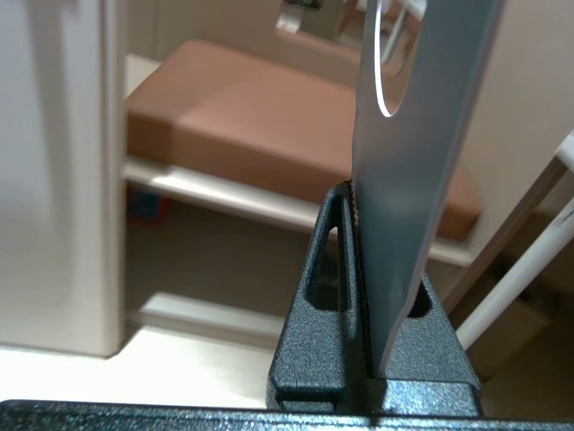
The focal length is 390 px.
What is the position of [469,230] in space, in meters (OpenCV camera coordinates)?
(0.374, 0.030, 0.763)

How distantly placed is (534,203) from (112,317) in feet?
2.694

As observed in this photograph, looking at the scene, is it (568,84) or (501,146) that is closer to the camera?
(568,84)

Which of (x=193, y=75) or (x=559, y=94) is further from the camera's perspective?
(x=193, y=75)

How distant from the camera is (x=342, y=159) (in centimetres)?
72.6

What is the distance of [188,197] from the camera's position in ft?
2.305

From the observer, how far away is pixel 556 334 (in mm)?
1307

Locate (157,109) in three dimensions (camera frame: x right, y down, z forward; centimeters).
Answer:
(-22.0, -18.1, 67.9)

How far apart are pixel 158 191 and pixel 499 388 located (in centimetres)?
107.4

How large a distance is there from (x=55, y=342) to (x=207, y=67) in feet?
2.165

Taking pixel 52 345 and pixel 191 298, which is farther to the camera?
pixel 191 298

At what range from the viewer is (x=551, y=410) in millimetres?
1058

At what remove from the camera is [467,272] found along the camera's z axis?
0.749 metres

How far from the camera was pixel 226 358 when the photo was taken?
0.936 meters

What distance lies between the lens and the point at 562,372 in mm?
1188

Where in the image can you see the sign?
(412, 162)

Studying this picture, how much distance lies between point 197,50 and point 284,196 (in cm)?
44.0

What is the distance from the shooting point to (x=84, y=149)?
54.8 cm
